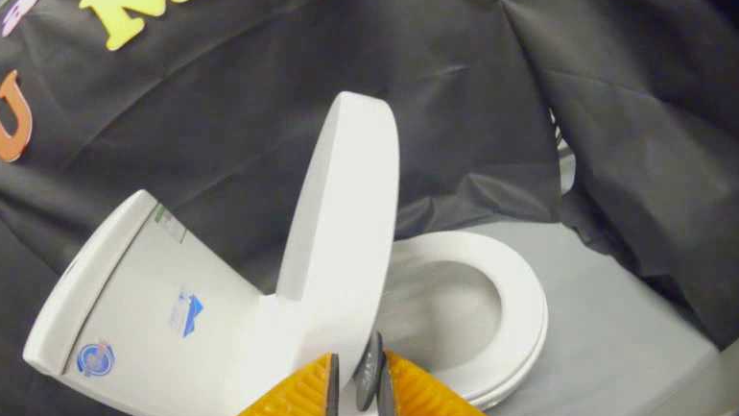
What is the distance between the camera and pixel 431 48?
0.764m

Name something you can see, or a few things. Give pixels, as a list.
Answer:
- plain pale grey floor (617,335)
- white toilet (272,314)

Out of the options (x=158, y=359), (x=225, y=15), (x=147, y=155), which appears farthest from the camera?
(x=147, y=155)

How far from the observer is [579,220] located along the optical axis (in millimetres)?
820

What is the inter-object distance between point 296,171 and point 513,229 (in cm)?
72.7

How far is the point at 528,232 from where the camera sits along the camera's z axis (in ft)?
2.952

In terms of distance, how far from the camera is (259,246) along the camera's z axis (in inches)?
42.17

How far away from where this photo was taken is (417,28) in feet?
2.359

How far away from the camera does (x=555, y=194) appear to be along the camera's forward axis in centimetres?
92.4

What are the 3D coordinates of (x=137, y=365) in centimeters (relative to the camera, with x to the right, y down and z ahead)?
(-28.5, 21.4, 24.7)

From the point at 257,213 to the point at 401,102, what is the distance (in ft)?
2.017

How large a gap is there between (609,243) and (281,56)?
1104 mm

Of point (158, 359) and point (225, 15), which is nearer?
point (158, 359)

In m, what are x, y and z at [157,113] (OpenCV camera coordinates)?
(-0.582, -0.319, 0.675)

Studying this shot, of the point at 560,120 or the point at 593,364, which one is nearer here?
the point at 593,364

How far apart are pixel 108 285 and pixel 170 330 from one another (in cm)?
11.5

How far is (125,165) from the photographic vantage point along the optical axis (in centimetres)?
70.7

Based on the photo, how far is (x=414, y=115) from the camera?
0.908 meters
